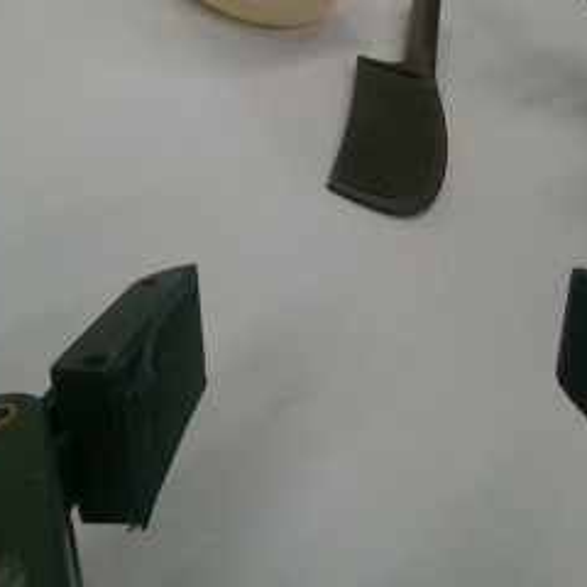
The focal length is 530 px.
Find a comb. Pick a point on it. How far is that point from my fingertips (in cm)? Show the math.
Where the fingertips would meet: pixel (375, 303), depth ≈ 11.2 cm
Comb: pixel (392, 135), depth ≈ 25.4 cm
Forward = object depth − fingertip depth = 25.4 − 11.2 = 14.2 cm
Right of the fingertips ≈ 2.1 cm
Down from the fingertips ≈ -7.8 cm
Straight-line distance = √(forward² + right² + down²) = √(14.2² + 2.1² + (-7.8)²) = 16.3 cm
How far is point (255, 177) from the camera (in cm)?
21.4
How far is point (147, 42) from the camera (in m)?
0.239
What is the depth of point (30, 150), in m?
0.182
